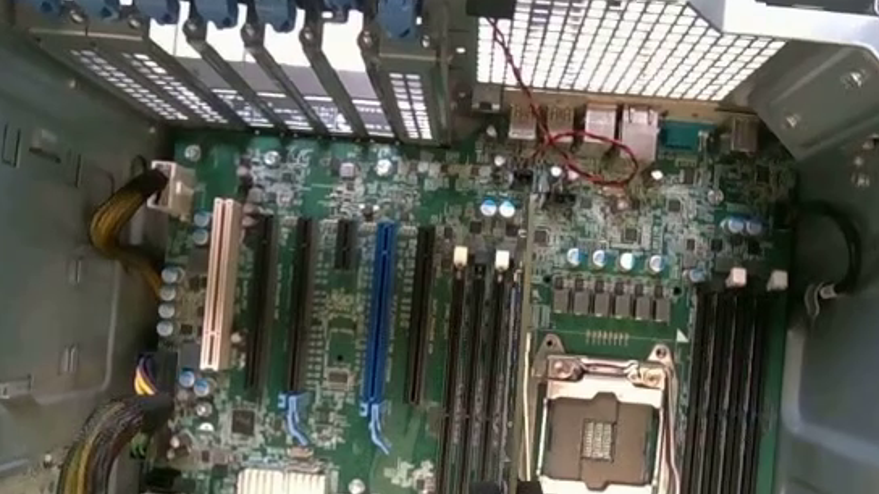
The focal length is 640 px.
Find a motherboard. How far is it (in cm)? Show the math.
Location: (399, 325)
Edge pixels: (179, 360), (694, 347)
Apparent size = sqrt((694 - 179)^2 + (360 - 347)^2) = 515 px
Real size ≈ 26.2 cm
Distance = focal length * real size / apparent size = 640 * 26.2 / 515 = 32.6 cm
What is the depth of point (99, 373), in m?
0.291
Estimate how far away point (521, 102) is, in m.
0.303
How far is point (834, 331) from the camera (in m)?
0.288
